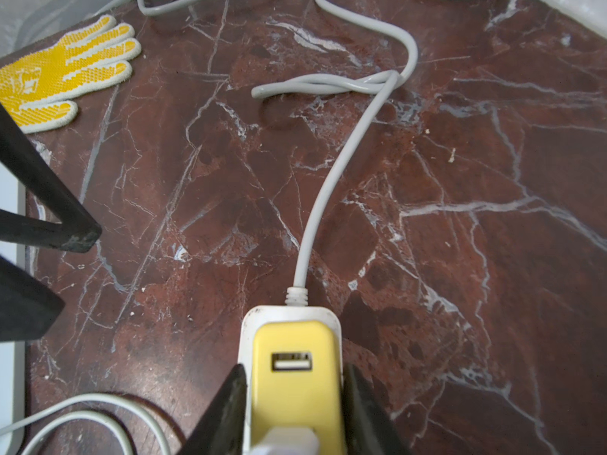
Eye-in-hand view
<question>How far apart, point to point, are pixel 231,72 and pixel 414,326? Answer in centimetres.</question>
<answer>25.7</answer>
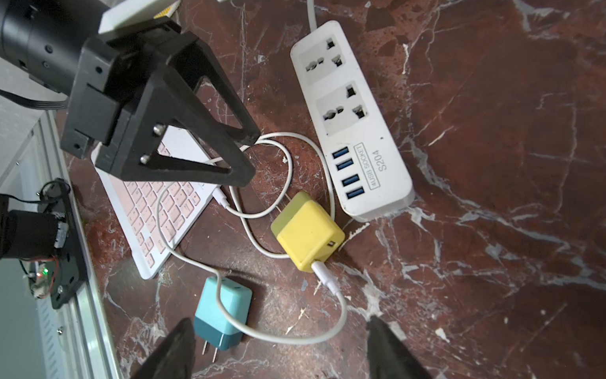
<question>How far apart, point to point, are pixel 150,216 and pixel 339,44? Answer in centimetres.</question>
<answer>27.5</answer>
